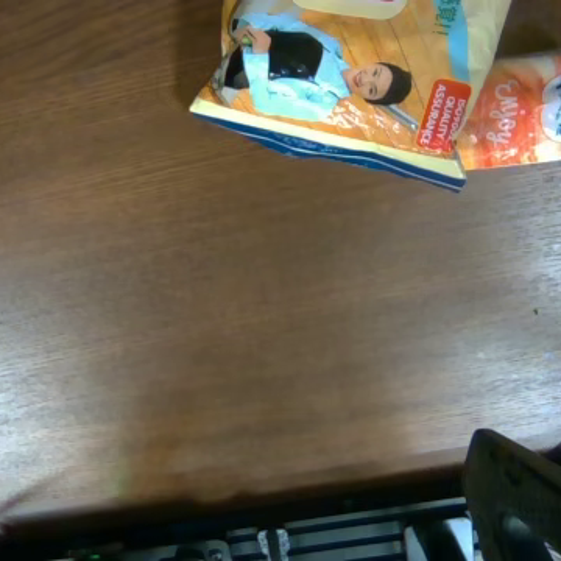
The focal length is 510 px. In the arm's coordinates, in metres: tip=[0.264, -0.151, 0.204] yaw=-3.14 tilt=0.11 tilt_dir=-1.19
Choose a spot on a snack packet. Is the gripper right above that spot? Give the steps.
Snack packet: pixel (348, 80)
Going straight down, the gripper lands at: (233, 210)
Gap right in the picture: about 0.049 m
Gap up in the picture: about 0.071 m
Picture right, in the arm's axes = (cos(yaw), sin(yaw)) = (cos(-3.14), sin(-3.14)) = (-1.000, -0.002)
Picture up, in the arm's axes = (-sin(yaw), cos(yaw)) = (0.002, -1.000)
Move = gap right * picture right + gap up * picture up = 0.049 * (-1.000, -0.002) + 0.071 * (0.002, -1.000) = (-0.049, -0.071) m
New position = tip + move = (0.264, -0.151) + (-0.049, -0.071) = (0.215, -0.222) m
Length of the move = sqrt((-0.049)^2 + (-0.071)^2) = 0.086 m
Lined up (within 0.02 m)? 0.086 >= 0.02, so no
